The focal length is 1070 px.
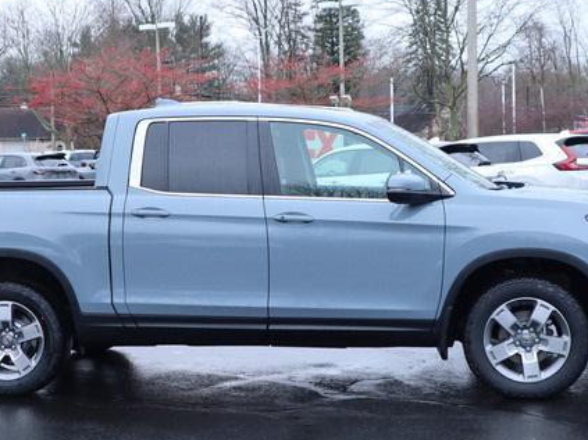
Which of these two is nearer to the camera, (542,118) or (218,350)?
(218,350)

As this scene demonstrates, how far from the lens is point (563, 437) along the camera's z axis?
19.5ft

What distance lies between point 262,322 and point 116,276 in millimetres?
964

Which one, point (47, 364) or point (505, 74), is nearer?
point (47, 364)

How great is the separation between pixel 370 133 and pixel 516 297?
1.36 metres

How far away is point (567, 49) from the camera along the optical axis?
258ft

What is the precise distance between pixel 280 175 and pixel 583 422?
2333 mm

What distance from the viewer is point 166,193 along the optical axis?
266 inches

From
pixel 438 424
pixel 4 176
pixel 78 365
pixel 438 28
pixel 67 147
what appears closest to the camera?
pixel 438 424

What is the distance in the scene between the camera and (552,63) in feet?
260

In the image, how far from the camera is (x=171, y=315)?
264 inches

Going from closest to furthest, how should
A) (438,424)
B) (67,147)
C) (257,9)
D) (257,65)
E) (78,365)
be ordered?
(438,424)
(78,365)
(257,65)
(257,9)
(67,147)

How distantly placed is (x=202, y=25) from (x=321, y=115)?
223 feet

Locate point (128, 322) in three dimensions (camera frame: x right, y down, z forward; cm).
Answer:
(-105, 65, 676)

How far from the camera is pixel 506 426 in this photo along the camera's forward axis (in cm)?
618

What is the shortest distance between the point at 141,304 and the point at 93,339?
42 centimetres

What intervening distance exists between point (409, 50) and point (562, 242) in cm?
3883

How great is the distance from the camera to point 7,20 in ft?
234

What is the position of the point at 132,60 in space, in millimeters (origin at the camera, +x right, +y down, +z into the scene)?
(-6674, -6619, 44296)

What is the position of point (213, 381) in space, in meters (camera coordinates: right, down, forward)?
(-0.57, 1.14, 7.57)

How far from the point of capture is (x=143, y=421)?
21.2ft

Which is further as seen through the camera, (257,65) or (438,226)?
(257,65)

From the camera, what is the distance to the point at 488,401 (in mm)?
6783
